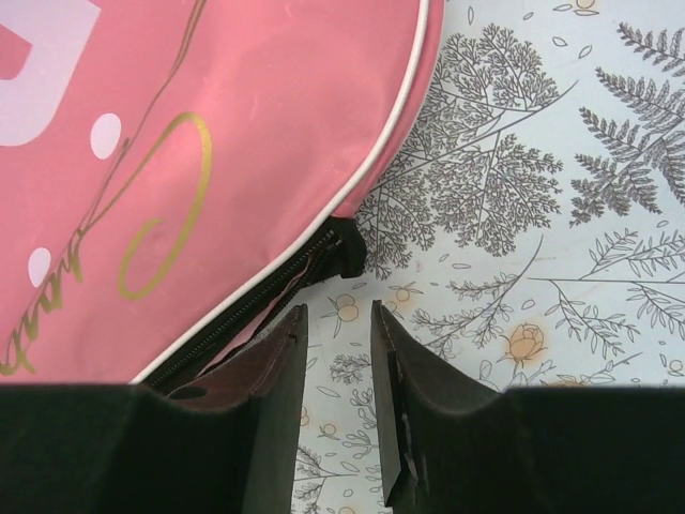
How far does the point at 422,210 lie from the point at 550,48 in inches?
3.65

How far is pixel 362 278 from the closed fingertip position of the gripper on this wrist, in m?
0.072

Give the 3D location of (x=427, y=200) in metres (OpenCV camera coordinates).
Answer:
(0.042, -0.030, 0.209)

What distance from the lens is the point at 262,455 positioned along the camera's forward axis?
0.221 feet

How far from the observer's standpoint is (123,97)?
0.690ft

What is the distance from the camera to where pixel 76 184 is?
0.728ft

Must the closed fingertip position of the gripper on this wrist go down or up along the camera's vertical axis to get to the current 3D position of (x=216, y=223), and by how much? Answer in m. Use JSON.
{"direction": "up", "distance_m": 0.033}

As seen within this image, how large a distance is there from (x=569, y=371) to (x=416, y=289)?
8.9cm

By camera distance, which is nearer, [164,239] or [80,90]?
[164,239]

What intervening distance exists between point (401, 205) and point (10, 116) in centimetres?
21.4

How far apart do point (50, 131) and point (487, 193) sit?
230 mm

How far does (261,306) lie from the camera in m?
0.168

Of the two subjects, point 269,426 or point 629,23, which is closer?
point 269,426

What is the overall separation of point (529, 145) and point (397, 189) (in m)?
0.065

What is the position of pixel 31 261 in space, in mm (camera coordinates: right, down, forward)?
(-171, 0, 229)

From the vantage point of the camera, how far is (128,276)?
0.506ft

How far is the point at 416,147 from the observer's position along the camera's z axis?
20.5cm

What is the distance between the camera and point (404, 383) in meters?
0.083

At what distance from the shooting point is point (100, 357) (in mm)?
160

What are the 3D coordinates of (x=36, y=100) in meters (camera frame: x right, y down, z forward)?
(-0.162, -0.085, 0.219)

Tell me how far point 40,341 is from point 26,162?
0.391 feet

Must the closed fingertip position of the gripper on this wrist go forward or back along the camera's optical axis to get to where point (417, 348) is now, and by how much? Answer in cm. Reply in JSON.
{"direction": "back", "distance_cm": 4.7}

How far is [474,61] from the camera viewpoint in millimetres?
195

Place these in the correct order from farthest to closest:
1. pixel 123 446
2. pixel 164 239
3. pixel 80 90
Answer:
pixel 80 90
pixel 164 239
pixel 123 446

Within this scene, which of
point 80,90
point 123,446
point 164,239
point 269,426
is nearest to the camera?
point 123,446

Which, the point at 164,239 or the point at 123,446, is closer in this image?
the point at 123,446

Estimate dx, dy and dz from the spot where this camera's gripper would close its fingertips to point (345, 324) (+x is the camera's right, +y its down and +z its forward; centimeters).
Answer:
(0.3, 1.5, 7.6)
